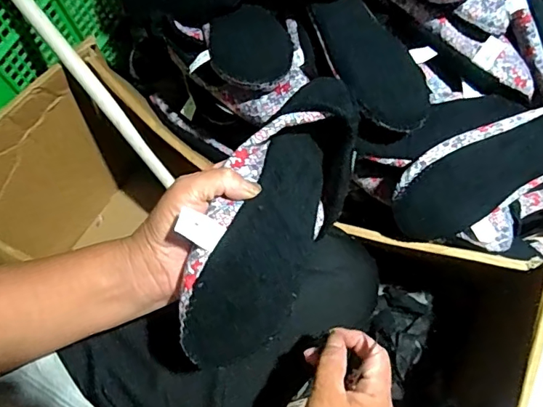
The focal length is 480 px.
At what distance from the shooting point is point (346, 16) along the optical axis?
22.32 inches

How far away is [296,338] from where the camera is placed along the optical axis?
45.9cm

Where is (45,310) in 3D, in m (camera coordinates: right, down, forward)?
(-0.167, 0.079, 0.360)

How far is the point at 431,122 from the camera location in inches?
21.80

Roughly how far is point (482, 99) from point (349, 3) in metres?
0.198

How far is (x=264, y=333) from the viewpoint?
1.206ft

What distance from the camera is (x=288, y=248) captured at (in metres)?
0.377

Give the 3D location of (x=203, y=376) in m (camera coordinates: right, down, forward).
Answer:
(-0.062, 0.159, 0.441)

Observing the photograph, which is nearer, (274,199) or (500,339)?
(274,199)

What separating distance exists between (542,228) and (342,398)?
0.613 metres

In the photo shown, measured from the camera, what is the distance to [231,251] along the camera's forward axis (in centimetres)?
34.4

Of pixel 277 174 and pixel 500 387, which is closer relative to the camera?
pixel 277 174

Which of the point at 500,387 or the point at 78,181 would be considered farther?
the point at 78,181

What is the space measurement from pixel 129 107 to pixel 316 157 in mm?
386

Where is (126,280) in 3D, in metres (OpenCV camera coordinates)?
(-0.107, 0.057, 0.359)

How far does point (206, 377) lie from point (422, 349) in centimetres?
41.3

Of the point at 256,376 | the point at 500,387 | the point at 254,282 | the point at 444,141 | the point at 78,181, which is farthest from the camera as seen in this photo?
the point at 78,181

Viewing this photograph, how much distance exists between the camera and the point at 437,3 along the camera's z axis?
0.543 m

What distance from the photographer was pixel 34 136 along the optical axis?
74.4 centimetres

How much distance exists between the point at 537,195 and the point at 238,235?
1.863 feet

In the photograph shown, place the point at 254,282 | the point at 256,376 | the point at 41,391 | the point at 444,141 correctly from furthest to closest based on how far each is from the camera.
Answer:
the point at 444,141, the point at 256,376, the point at 41,391, the point at 254,282

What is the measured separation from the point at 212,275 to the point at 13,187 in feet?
1.800

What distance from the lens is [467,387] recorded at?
2.251 ft
